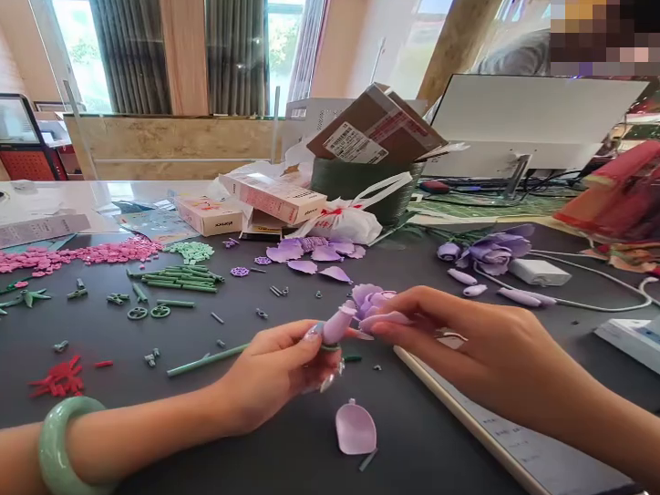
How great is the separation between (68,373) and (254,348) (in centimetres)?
18.7

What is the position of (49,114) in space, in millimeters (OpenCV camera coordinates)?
(-3624, -2383, 3016)

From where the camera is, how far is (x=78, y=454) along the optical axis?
0.381ft

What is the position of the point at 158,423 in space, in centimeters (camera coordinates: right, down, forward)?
(-10.2, 14.4, 14.5)

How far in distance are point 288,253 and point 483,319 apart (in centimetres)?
35.2

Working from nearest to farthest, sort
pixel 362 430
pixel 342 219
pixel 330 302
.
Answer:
pixel 362 430 → pixel 330 302 → pixel 342 219

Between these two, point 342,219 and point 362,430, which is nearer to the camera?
point 362,430

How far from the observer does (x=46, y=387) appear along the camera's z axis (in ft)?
0.589

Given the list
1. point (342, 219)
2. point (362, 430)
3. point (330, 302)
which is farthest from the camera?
point (342, 219)

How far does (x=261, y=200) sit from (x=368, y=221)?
21.5cm

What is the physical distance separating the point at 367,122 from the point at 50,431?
0.748 metres

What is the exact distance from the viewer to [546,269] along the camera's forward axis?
556 millimetres

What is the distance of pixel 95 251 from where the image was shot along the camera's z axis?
406 mm

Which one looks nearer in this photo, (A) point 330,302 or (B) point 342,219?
(A) point 330,302

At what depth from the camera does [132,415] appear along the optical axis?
143 mm

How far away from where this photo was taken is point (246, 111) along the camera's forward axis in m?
2.346

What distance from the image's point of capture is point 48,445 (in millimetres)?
106

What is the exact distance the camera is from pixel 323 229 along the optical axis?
595 millimetres

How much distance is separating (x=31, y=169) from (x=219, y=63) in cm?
272.0

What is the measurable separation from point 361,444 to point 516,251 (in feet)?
1.580

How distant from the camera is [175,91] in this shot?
1.987 metres

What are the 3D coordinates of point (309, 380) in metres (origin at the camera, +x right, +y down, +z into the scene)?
(-0.017, 0.147, 0.235)
